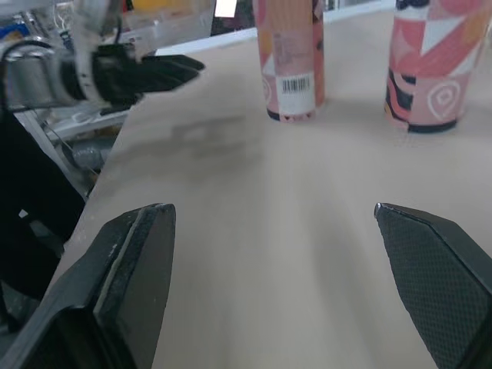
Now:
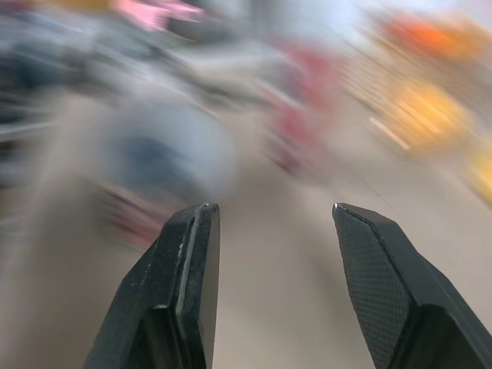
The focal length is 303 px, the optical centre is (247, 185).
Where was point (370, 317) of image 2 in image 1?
on the gripper
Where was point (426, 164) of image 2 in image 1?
out of view
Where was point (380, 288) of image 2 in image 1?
on the gripper
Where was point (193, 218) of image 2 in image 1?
on the gripper
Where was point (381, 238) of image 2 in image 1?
on the gripper
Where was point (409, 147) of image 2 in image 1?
out of view
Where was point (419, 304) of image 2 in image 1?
on the gripper
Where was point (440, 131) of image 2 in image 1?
out of view
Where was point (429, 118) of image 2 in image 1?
out of view
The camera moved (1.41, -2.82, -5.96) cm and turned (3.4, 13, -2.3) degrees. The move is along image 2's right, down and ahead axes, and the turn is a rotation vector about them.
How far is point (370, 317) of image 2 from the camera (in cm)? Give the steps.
Same point in image 1: it moves with the camera, so can't triangulate
Depth by eye ≈ 7.4 cm
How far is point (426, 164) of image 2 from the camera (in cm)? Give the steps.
Same point in image 1: out of view, so can't triangulate
Depth by eye ≈ 37.6 cm
